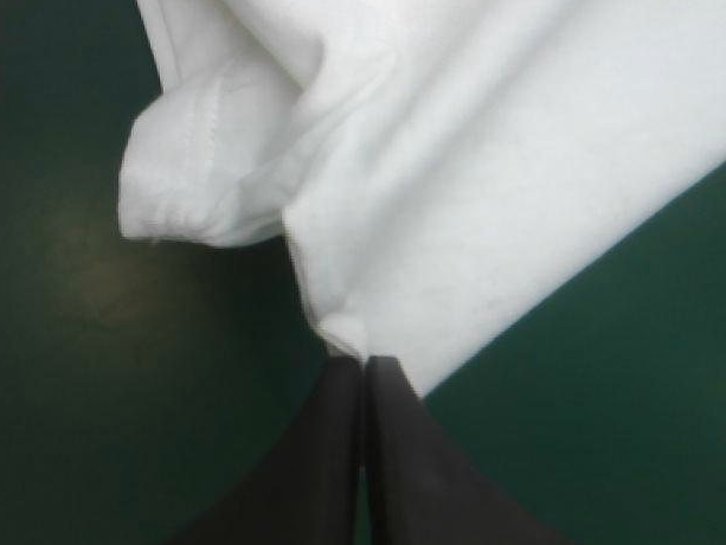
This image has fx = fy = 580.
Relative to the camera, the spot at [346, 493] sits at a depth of eight centimetres.
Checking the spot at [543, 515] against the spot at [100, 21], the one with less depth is the spot at [100, 21].
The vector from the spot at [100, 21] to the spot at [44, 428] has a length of thirteen centimetres.
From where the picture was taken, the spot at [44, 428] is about twenty centimetres away.
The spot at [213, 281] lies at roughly nineteen centimetres from the camera.
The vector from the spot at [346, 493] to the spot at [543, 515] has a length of eighteen centimetres.
